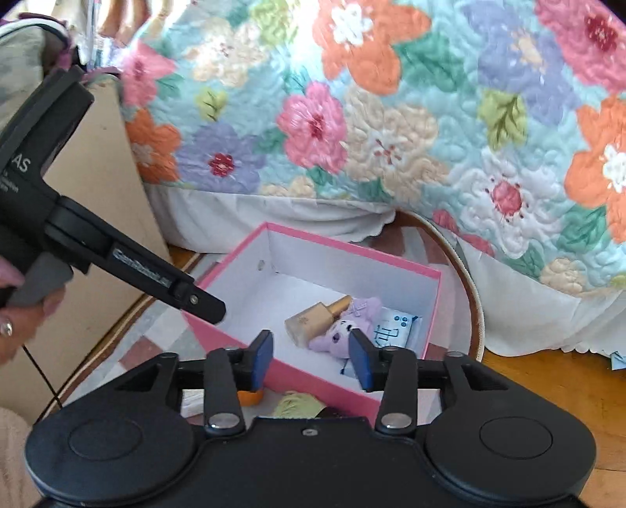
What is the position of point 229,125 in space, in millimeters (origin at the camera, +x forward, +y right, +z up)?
(433, -136, 245)

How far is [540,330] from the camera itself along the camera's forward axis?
0.31m

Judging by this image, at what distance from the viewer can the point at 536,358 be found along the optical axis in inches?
14.44

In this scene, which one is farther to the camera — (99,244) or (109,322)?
(109,322)

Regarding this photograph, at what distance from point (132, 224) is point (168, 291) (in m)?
0.39

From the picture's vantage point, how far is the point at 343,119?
34.9cm

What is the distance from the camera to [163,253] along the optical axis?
525mm

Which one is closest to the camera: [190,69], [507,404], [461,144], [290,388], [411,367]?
[507,404]

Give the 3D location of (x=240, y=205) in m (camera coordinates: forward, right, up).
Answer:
(0.514, -0.130, 0.119)

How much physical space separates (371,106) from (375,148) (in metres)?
0.06

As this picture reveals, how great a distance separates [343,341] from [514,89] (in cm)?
35.6

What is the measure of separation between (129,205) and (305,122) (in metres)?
0.33

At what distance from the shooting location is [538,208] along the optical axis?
0.24 metres

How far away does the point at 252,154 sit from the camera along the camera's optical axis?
18.63 inches

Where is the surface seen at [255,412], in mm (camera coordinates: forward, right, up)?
(343, -72, -185)

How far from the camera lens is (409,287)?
15.92 inches

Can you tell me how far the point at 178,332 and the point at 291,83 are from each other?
1.478 ft

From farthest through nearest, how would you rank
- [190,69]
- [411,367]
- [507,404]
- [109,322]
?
[109,322]
[190,69]
[411,367]
[507,404]

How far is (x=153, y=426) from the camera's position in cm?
5.0

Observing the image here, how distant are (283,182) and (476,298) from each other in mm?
368

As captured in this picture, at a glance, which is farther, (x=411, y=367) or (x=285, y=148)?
(x=285, y=148)

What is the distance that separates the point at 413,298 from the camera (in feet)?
1.36
